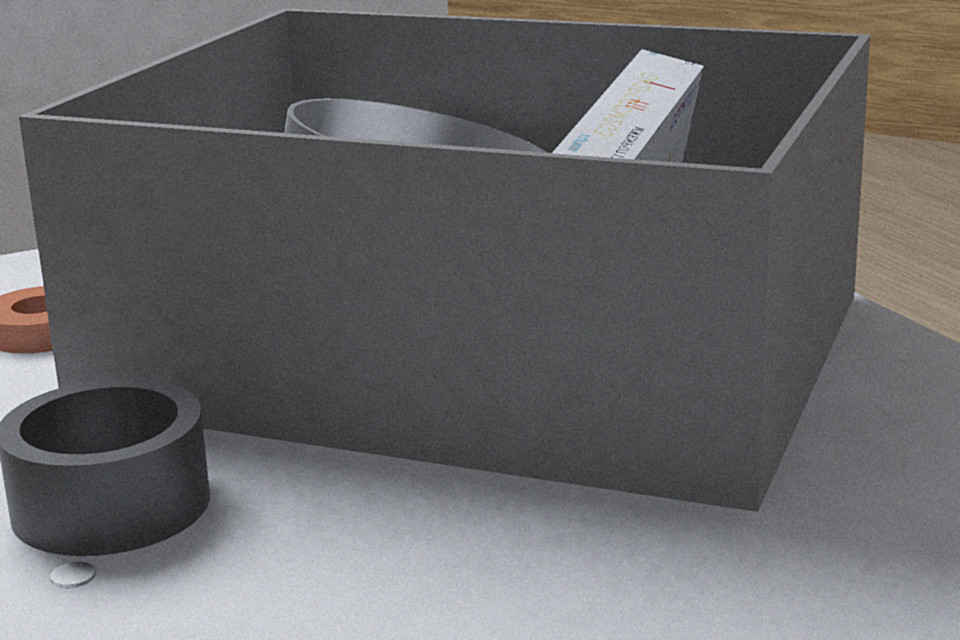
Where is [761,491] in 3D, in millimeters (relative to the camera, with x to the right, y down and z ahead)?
(136, 83, 764)

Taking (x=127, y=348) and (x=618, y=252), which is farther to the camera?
(x=127, y=348)

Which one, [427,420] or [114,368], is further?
[114,368]

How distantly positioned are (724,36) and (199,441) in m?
0.43

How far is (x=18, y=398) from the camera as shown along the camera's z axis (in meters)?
0.91

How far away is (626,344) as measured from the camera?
29.71 inches

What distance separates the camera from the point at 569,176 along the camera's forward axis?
2.407 feet

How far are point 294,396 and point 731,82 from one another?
1.164 feet

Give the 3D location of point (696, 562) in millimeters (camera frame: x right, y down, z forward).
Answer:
(99, 111, 720)

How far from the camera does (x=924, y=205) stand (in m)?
3.52

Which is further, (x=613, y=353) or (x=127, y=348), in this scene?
(x=127, y=348)

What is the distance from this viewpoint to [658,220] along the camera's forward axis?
2.381 ft

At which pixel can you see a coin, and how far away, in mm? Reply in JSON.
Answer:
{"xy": [73, 574], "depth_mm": 724}

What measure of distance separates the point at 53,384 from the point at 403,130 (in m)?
0.29

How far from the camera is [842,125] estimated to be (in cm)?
88.7

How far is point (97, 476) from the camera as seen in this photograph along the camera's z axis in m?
0.73

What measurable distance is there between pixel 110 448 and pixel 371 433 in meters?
0.14

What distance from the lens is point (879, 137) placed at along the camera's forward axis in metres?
4.04
